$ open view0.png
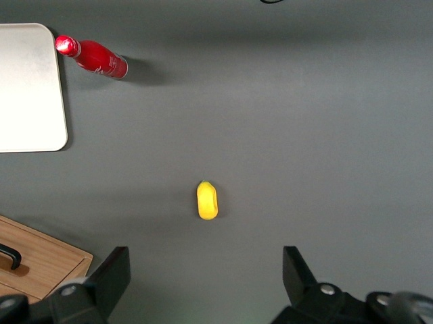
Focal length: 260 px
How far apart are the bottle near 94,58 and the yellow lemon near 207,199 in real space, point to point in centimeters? 33.6 centimetres
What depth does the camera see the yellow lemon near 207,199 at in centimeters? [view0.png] 55.9 centimetres
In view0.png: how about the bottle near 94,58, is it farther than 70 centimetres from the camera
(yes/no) no
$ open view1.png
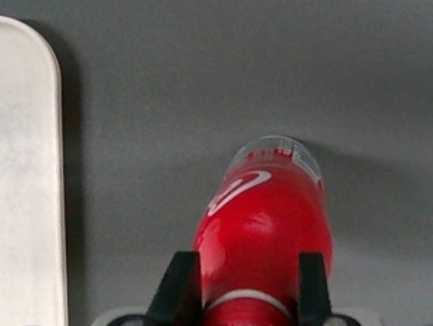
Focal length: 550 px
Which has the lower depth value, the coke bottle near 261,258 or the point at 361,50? the coke bottle near 261,258
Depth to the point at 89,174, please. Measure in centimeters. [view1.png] 32.2 centimetres
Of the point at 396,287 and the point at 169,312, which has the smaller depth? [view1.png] the point at 169,312
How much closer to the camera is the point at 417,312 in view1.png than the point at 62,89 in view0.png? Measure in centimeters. 25.1 centimetres
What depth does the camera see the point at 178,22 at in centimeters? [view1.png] 29.6 centimetres
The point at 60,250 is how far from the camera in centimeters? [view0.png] 59.0 centimetres
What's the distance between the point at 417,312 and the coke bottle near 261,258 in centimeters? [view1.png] 18.6 centimetres
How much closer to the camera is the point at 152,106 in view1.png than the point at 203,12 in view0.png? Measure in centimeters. 22.9 centimetres
